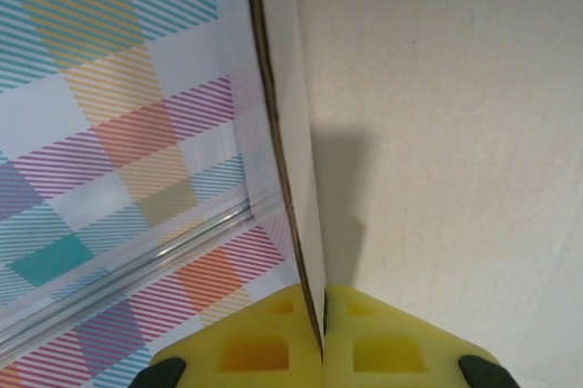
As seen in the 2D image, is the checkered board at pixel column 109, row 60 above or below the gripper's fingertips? The checkered board at pixel column 109, row 60 appears above the gripper's fingertips in the 2D image.
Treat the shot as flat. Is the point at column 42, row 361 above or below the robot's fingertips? The point at column 42, row 361 appears below the robot's fingertips in the shot.
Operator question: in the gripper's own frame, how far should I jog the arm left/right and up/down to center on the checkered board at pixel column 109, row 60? To line the gripper up with the checkered board at pixel column 109, row 60 in its own frame, it should move 216 millimetres left and 51 millimetres down.
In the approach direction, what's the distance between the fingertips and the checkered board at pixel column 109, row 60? 376 millimetres forward.
